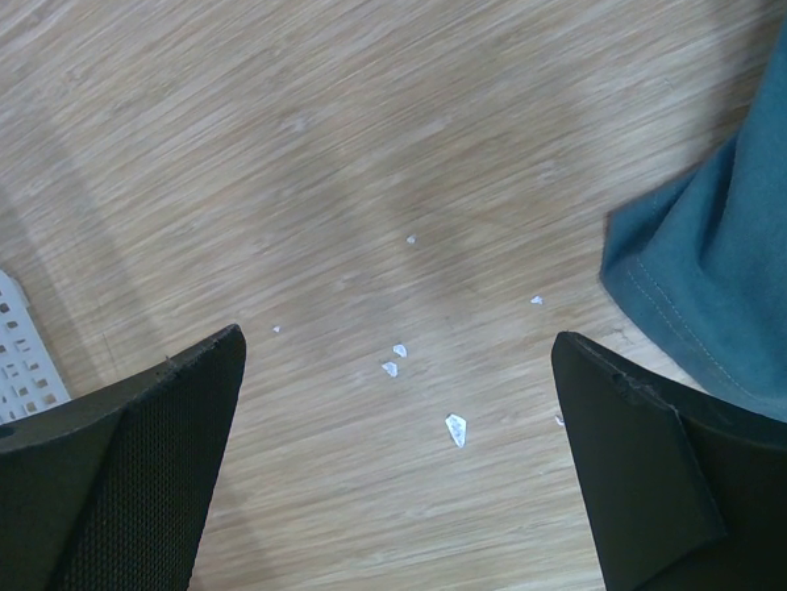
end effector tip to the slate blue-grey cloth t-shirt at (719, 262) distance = 11.8 centimeters
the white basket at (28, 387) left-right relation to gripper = left
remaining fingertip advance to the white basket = 4.4 centimeters
